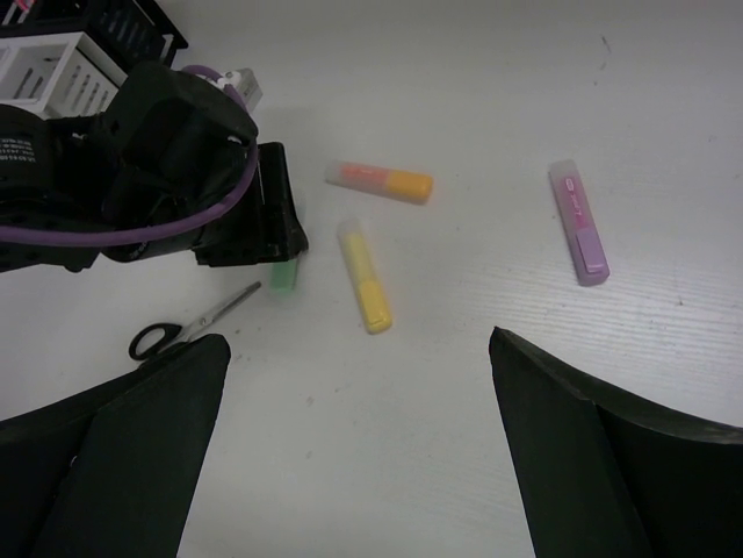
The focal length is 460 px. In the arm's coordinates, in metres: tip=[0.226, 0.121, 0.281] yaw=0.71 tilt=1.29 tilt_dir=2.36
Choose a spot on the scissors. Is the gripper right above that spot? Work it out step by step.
Scissors: at (174, 334)
Going straight down, the gripper lands at: (453, 425)
Error right in the image ≈ -0.280 m
Error up in the image ≈ 0.101 m
Image right, in the arm's axes = (cos(yaw), sin(yaw)) = (cos(0.71), sin(0.71)) = (0.758, 0.652)
Image up, in the arm's axes = (-sin(yaw), cos(yaw)) = (-0.652, 0.758)
Move = error right × image right + error up × image up = -0.280 × (0.758, 0.652) + 0.101 × (-0.652, 0.758) = (-0.278, -0.106) m
New position = tip + move = (0.226, 0.121) + (-0.278, -0.106) = (-0.052, 0.015) m
Length of the move = √((-0.278)² + (-0.106)²) = 0.298 m
Lined up (within 0.02 m)? 0.298 ≥ 0.02, so no
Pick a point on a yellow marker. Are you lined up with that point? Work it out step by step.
Yellow marker: at (369, 293)
Going straight down, the gripper lands at: (453, 425)
Error right in the image ≈ -0.065 m
Error up in the image ≈ 0.118 m
Image right, in the arm's axes = (cos(yaw), sin(yaw)) = (cos(0.71), sin(0.71)) = (0.758, 0.652)
Image up, in the arm's axes = (-sin(yaw), cos(yaw)) = (-0.652, 0.758)
Move = error right × image right + error up × image up = -0.065 × (0.758, 0.652) + 0.118 × (-0.652, 0.758) = (-0.126, 0.047) m
New position = tip + move = (0.226, 0.121) + (-0.126, 0.047) = (0.100, 0.168) m
Length of the move = √((-0.126)² + 0.047²) = 0.134 m
Lined up (within 0.02 m)? 0.134 ≥ 0.02, so no
